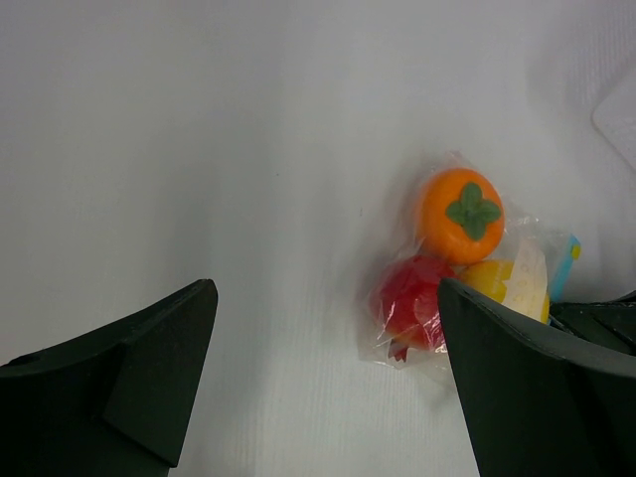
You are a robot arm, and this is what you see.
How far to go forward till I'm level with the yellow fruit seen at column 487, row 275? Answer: Approximately 0.098 m.
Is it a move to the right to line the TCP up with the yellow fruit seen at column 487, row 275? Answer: yes
